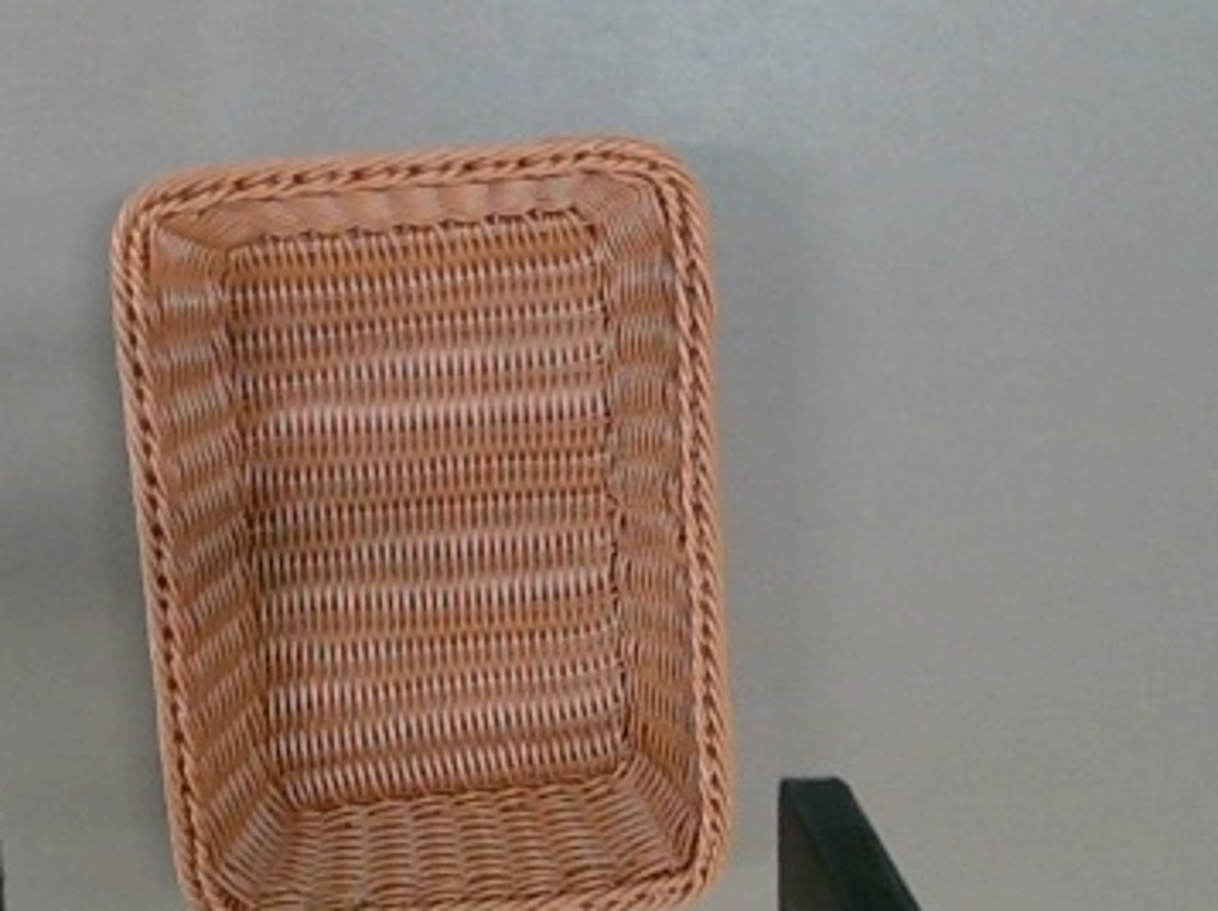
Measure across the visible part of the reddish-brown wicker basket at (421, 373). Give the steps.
Actual size ≈ 24.2 cm
Edge pixels: (143, 563), (714, 517)
Size in pixels = √((714 - 143)² + (563 - 517)²) = 573 px
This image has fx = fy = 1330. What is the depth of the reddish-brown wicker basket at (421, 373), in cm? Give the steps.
Distance = focal length · actual size / size in pixels = 1330 · 24.2 / 573 = 56.2 cm
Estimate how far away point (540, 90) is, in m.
0.592
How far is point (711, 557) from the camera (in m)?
0.560
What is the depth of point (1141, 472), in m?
0.618
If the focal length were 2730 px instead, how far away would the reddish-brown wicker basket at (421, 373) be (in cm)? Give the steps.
Distance = focal length · actual size / size in pixels = 2730 · 24.2 / 573 = 115.3 cm
